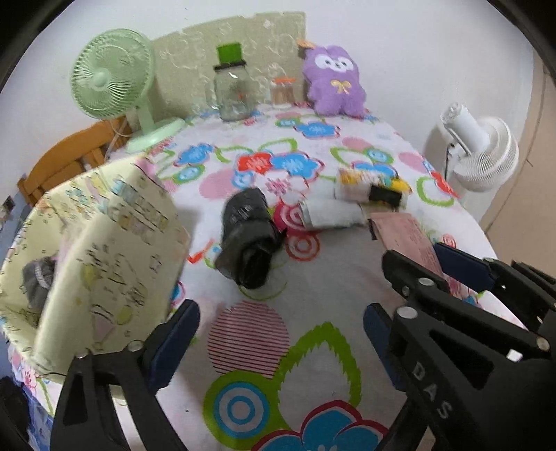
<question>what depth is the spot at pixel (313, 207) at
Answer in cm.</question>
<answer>18.6 centimetres.</answer>
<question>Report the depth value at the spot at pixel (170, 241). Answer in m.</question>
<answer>0.155 metres.</answer>
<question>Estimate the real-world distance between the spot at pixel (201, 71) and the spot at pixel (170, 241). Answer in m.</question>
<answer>0.543 metres.</answer>
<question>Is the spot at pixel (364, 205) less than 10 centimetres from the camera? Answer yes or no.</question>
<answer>No.</answer>
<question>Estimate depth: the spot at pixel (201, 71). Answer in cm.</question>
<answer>41.0 centimetres.</answer>
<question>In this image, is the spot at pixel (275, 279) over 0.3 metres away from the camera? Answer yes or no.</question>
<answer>No.</answer>
